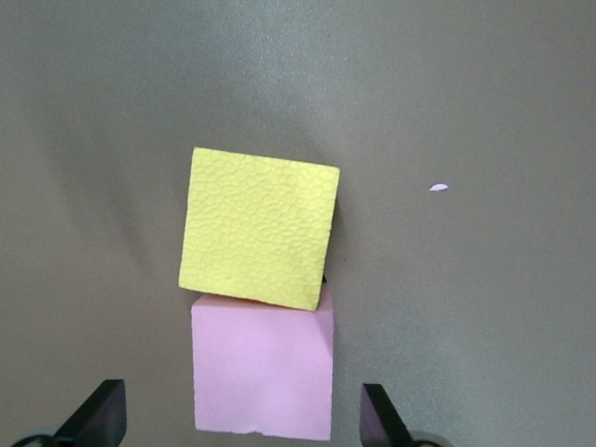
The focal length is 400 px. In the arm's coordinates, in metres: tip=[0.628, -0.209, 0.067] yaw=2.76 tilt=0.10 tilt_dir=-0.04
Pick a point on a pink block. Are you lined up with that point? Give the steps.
Pink block: at (262, 356)
Going straight down, the gripper lands at: (249, 386)
Gap right in the image ≈ 0.006 m
Gap up in the image ≈ 0.014 m
Image right, in the arm's axes = (cos(yaw), sin(yaw)) = (cos(2.76), sin(2.76)) = (-0.928, 0.372)
Image up, in the arm's axes = (-sin(yaw), cos(yaw)) = (-0.372, -0.928)
Move = gap right · image right + gap up · image up = 0.006 · (-0.928, 0.372) + 0.014 · (-0.372, -0.928) = (-0.011, -0.011) m
New position = tip + move = (0.628, -0.209) + (-0.011, -0.011) = (0.617, -0.220) m
Length of the move = √((-0.011)² + (-0.011)²) = 0.016 m
Lined up (within 0.02 m)? 0.016 < 0.02, so yes
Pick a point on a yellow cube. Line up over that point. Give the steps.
Yellow cube: at (260, 211)
Going straight down, the gripper lands at: (249, 386)
Gap right in the image ≈ 0.007 m
Gap up in the image ≈ 0.078 m
Image right, in the arm's axes = (cos(yaw), sin(yaw)) = (cos(2.76), sin(2.76)) = (-0.928, 0.372)
Image up, in the arm's axes = (-sin(yaw), cos(yaw)) = (-0.372, -0.928)
Move = gap right · image right + gap up · image up = 0.007 · (-0.928, 0.372) + 0.078 · (-0.372, -0.928) = (-0.036, -0.070) m
New position = tip + move = (0.628, -0.209) + (-0.036, -0.070) = (0.592, -0.279) m
Length of the move = √((-0.036)² + (-0.070)²) = 0.079 m
Lined up to begin with (within 0.02 m)? 0.079 ≥ 0.02, so no
